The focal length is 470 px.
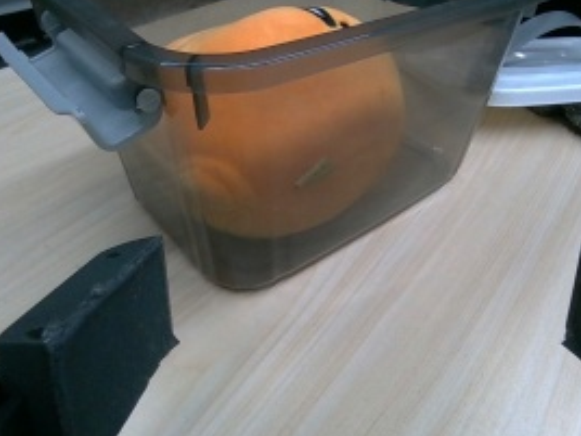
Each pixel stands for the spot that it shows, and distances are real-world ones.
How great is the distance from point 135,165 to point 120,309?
0.642ft

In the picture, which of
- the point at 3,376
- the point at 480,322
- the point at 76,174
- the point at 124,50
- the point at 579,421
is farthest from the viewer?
the point at 76,174

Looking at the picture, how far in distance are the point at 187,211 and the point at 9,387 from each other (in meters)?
0.156

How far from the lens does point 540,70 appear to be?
0.376 m

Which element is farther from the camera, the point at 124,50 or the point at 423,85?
the point at 423,85

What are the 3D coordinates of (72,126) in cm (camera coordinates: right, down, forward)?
(-16.3, -6.8, 36.9)

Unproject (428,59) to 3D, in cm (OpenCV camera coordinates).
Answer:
(6.5, -7.4, 21.8)

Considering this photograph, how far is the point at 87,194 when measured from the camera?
1.007 ft

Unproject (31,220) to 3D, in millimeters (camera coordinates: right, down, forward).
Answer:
(-151, 2, 288)

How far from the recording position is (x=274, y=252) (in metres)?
0.232

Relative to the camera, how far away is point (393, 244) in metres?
0.271

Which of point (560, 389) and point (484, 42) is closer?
point (560, 389)

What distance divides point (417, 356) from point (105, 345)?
17.3cm

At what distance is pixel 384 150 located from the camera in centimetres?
24.0

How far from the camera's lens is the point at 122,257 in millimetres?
84

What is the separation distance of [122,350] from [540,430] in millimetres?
183

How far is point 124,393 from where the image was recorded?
0.078m

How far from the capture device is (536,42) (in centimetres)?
44.4

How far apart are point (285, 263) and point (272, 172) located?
6.2 cm

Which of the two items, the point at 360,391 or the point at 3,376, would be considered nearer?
the point at 3,376

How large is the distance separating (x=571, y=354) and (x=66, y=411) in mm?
224

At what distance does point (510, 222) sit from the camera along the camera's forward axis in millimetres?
285

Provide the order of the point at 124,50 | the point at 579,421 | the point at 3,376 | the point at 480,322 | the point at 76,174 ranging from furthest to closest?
1. the point at 76,174
2. the point at 480,322
3. the point at 579,421
4. the point at 124,50
5. the point at 3,376
